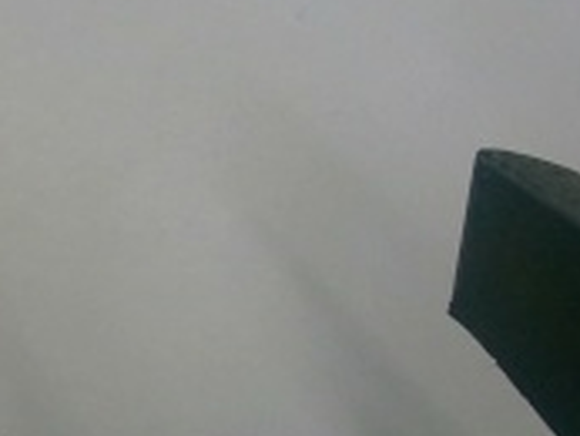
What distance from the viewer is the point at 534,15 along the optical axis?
195 mm

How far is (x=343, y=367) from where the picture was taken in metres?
0.163

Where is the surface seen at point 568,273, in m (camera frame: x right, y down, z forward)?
(0.031, 0.006, 0.090)

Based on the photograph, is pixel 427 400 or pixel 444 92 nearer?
pixel 427 400

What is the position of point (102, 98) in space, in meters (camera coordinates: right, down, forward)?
(-0.054, -0.034, 0.203)

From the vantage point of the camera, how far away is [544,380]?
9.4 cm

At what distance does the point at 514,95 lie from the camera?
18.6cm

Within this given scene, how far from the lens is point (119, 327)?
0.173 metres

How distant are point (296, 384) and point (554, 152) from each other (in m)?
0.079

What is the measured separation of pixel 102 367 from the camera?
0.169 m

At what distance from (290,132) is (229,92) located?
2.2cm

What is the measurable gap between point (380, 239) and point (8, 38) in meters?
0.133

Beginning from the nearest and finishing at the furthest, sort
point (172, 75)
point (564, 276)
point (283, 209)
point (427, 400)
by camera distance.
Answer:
point (564, 276) → point (427, 400) → point (283, 209) → point (172, 75)

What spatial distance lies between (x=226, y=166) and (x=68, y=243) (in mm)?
46

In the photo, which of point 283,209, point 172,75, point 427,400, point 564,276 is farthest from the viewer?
point 172,75

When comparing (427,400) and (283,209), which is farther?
(283,209)

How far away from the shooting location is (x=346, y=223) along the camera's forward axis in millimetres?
178

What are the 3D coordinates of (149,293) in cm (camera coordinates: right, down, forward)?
(-3.5, 1.9, 17.6)

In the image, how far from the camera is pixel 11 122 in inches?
8.08

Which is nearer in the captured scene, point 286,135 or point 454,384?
point 454,384

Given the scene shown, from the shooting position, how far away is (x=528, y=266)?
0.317ft

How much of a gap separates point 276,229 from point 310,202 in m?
0.011

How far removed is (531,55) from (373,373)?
0.088 m
